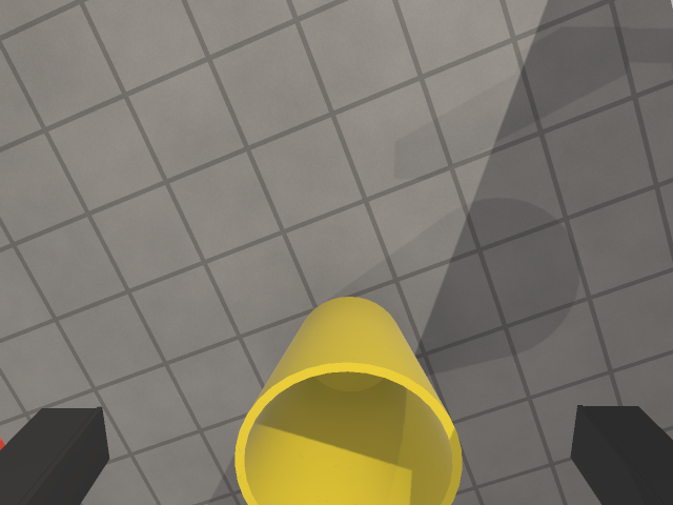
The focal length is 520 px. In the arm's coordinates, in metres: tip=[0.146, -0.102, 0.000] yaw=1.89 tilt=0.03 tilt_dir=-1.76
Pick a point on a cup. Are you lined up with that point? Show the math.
Cup: at (348, 419)
Spot straight below the gripper: (342, 363)
Offset right in the picture: about 0.001 m
Offset up in the picture: about -0.059 m
Picture right, in the arm's axes = (cos(yaw), sin(yaw)) = (cos(1.89), sin(1.89)) = (-0.314, 0.949)
Picture up, in the arm's axes = (-sin(yaw), cos(yaw)) = (-0.949, -0.314)
Move = offset right * picture right + offset up * picture up = 0.001 * (-0.314, 0.949) + (-0.059) * (-0.949, -0.314) = (0.056, 0.019) m
New position = tip + move = (0.146, -0.102) + (0.056, 0.019) = (0.202, -0.083) m
Length of the move = sqrt(0.056^2 + 0.019^2) = 0.059 m
Lined up (within 0.02 m)? 0.059 >= 0.02, so no
